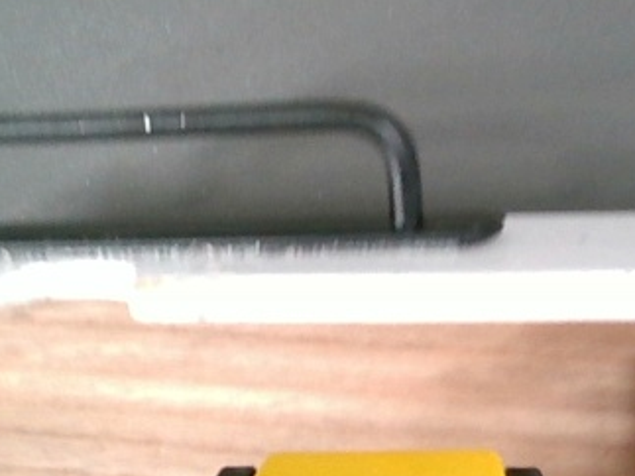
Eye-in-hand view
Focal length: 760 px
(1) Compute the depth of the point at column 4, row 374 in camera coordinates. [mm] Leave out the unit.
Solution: 244
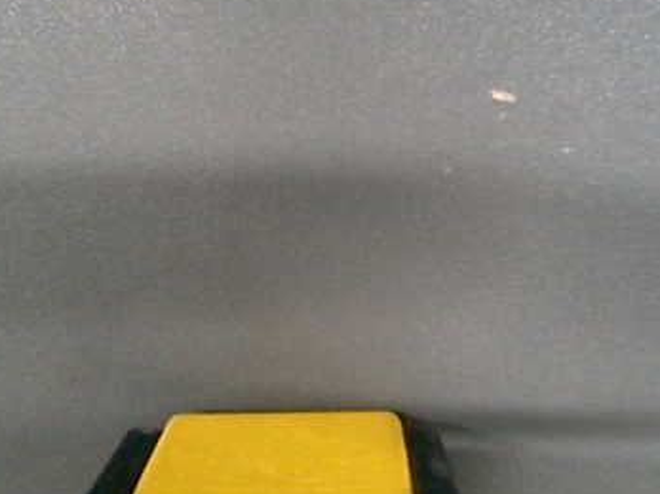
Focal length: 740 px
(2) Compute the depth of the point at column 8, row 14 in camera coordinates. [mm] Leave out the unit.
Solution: 142
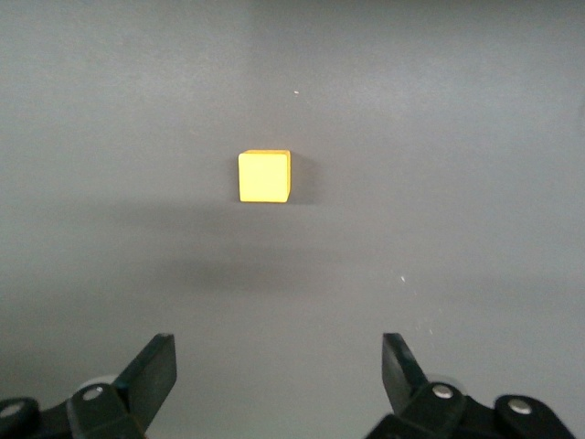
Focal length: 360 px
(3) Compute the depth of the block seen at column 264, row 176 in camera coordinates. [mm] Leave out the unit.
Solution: 367
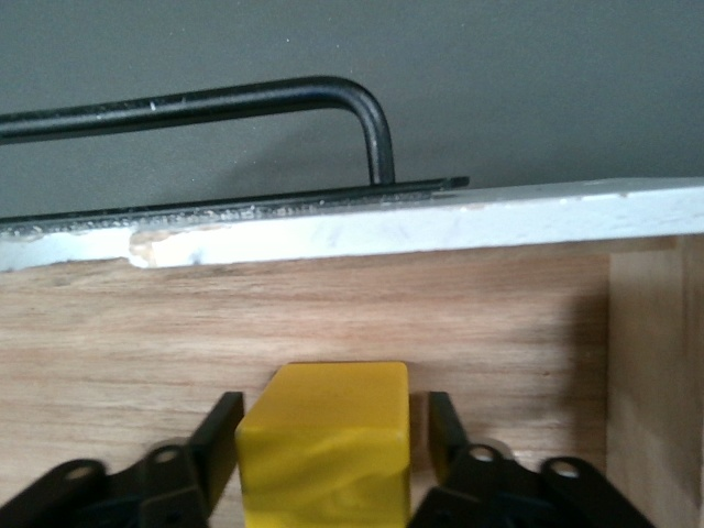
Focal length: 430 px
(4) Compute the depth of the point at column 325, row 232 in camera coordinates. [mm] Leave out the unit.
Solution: 88
